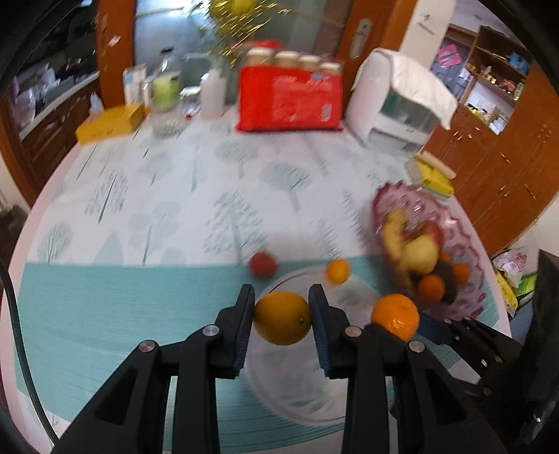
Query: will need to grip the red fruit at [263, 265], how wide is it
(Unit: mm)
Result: Somewhere near 33 millimetres.
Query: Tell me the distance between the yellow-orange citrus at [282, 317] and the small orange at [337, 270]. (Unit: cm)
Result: roughly 17 centimetres
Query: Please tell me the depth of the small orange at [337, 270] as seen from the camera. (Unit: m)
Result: Around 0.26 metres.
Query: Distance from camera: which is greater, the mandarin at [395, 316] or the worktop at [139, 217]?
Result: The farther one is the worktop.
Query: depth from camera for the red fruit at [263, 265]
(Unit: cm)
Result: It's 24 centimetres away.
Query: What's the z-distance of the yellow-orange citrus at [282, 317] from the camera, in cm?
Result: Looks like 10 centimetres.
